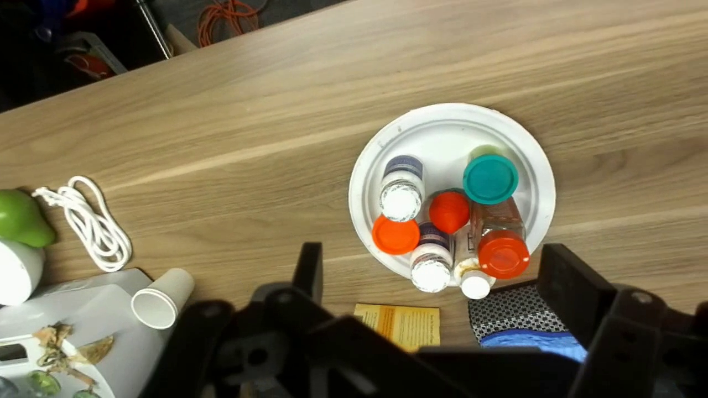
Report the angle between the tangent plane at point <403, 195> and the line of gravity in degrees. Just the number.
81
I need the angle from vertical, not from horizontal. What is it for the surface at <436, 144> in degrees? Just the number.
87
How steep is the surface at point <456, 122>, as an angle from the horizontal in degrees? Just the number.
37
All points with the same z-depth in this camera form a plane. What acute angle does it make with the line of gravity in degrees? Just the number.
63
